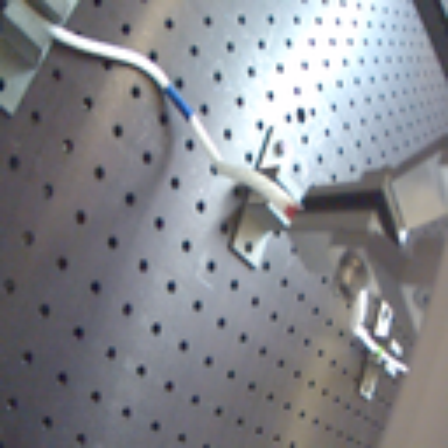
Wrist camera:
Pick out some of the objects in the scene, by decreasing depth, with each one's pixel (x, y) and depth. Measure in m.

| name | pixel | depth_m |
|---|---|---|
| metal bracket | [383, 323] | 0.409 |
| metal bracket | [369, 383] | 0.397 |
| metal bracket | [260, 218] | 0.291 |

